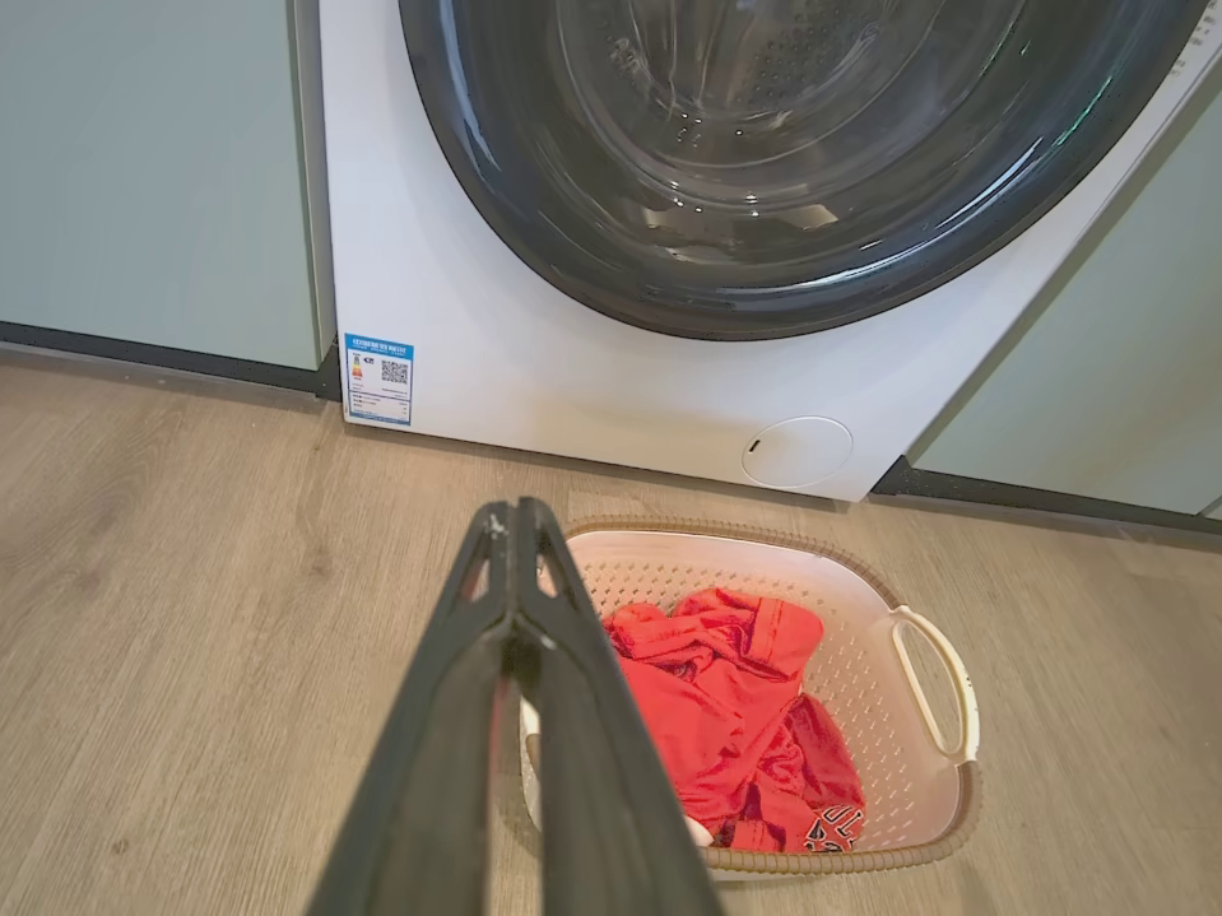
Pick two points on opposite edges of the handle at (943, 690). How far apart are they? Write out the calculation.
Physical size ≈ 10.6 cm
Endpoints: (908, 608), (972, 759)
Apparent size = √((972 − 908)² + (759 − 608)²) = 164 px
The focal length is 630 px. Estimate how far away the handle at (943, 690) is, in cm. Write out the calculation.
Depth = focal length × physical size ÷ apparent size = 630 × 10.6 ÷ 164 = 40.7 cm
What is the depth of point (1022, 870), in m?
0.493
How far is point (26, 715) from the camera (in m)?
0.460
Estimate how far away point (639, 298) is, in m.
0.508
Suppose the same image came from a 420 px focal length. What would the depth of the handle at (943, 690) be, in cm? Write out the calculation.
Depth = focal length × physical size ÷ apparent size = 420 × 10.6 ÷ 164 = 27.1 cm
